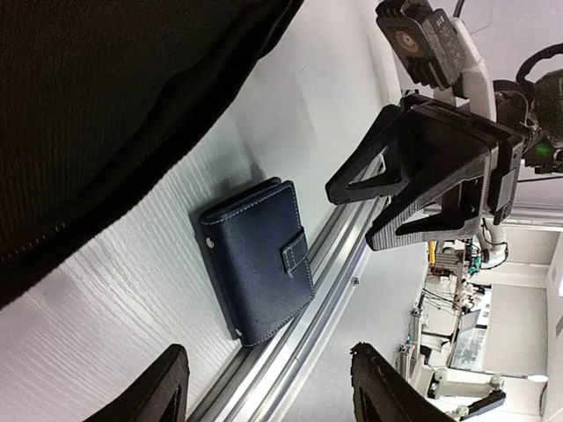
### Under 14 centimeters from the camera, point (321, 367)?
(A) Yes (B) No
(B) No

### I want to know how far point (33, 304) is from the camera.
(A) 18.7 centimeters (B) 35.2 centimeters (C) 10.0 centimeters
(C) 10.0 centimeters

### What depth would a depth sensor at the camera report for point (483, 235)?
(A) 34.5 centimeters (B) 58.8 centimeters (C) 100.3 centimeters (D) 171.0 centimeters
(D) 171.0 centimeters

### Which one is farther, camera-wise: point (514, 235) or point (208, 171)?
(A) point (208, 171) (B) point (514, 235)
(B) point (514, 235)

